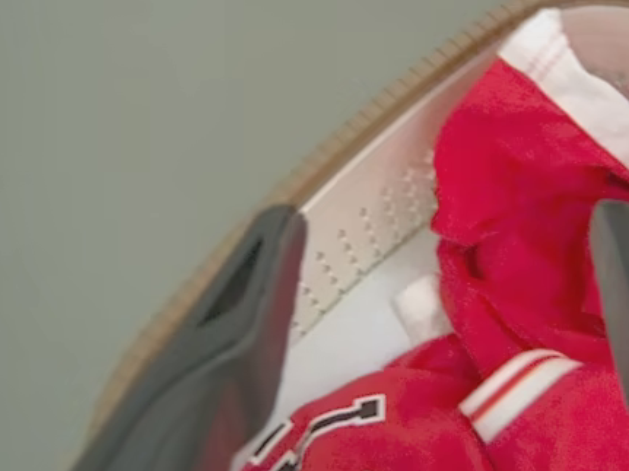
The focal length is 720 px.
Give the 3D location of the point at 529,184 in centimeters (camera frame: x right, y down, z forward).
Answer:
(7.9, -1.8, 25.4)

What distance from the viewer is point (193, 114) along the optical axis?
44.8cm

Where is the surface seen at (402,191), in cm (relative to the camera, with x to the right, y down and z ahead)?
(4.0, -2.0, 32.0)

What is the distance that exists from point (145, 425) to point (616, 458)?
0.590 feet

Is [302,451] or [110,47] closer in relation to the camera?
[302,451]

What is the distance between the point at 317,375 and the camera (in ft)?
1.110

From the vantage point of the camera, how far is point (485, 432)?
0.775ft

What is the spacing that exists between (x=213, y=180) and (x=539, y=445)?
26.5 centimetres

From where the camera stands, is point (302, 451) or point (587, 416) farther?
point (302, 451)

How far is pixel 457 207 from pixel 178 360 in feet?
0.652

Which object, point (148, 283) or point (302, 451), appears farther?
point (148, 283)

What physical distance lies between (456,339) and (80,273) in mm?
228

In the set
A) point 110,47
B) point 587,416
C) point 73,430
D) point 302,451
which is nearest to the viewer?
point 587,416

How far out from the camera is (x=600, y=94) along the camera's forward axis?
0.755ft

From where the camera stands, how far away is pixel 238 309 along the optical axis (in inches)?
3.46

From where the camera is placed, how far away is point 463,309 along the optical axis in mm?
281

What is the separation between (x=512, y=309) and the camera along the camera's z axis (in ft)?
0.883

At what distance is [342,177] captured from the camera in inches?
10.98

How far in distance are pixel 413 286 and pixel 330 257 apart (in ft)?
0.154

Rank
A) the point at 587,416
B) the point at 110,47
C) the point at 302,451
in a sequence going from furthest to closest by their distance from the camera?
the point at 110,47 > the point at 302,451 > the point at 587,416

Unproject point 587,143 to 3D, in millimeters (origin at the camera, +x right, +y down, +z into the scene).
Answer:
(96, -32, 237)

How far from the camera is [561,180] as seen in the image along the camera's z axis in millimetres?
248

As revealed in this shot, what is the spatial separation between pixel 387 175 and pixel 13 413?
0.783 ft
